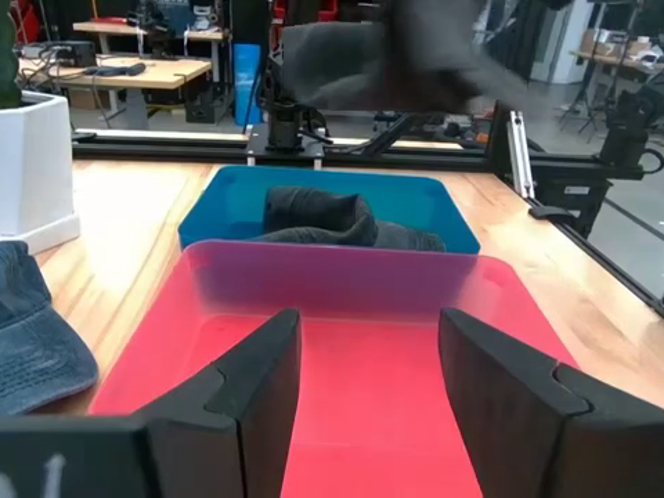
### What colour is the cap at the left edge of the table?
The cap is a faded denim blue.

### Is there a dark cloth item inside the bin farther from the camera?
Yes, there is.

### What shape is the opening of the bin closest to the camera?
Roughly rectangular, with rounded corners

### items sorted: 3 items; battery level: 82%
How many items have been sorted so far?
So far, 3 items have been sorted.

### Depth estimate for the red bin seen at (342,388), please. Report lengths in inches. Answer in a sentence.
From the look of it, the red bin seen at (342,388) is 12.4 in from the camera.

### What's the depth to point (235,282)? Report lengths in inches. Answer in a sentence.
From where the picture was taken, point (235,282) is about 14.5 in away.

